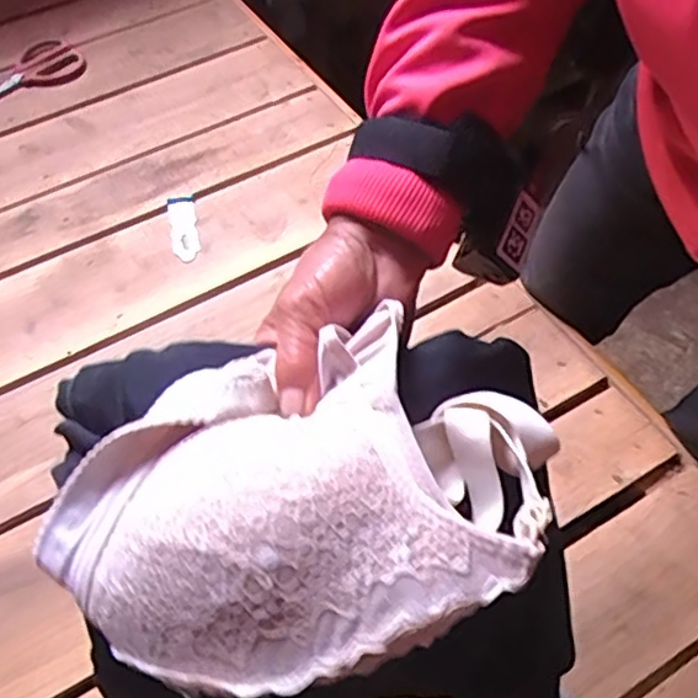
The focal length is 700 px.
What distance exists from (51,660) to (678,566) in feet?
1.622

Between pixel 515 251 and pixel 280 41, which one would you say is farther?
pixel 280 41

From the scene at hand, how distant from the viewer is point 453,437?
302 millimetres

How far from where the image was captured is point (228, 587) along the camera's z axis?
0.819 feet

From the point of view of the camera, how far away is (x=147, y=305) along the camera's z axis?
0.702m

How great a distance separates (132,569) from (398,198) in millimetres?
199

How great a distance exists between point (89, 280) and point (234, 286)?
15.7 centimetres

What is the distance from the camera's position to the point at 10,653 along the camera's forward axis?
1.669 feet

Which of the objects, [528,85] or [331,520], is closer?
[331,520]

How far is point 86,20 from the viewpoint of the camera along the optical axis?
3.061ft

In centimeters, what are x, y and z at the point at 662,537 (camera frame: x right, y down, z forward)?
(25.1, 15.2, 59.4)

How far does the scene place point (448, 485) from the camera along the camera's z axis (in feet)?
1.005

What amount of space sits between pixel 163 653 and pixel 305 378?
12.5 centimetres

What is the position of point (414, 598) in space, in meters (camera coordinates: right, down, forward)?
(0.023, 0.091, 0.259)

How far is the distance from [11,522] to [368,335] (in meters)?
0.416

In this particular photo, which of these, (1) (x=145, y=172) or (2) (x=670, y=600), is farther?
(1) (x=145, y=172)

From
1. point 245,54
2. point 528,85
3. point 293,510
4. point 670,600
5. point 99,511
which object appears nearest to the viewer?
point 293,510

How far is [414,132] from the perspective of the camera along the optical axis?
0.338 m

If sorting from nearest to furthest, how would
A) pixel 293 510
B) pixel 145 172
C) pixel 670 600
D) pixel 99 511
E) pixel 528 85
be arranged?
1. pixel 293 510
2. pixel 99 511
3. pixel 528 85
4. pixel 670 600
5. pixel 145 172

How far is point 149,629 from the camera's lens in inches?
10.39

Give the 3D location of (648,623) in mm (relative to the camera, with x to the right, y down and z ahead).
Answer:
(225, 209, 558)

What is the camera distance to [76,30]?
0.924 m

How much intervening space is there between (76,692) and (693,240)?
1.662ft
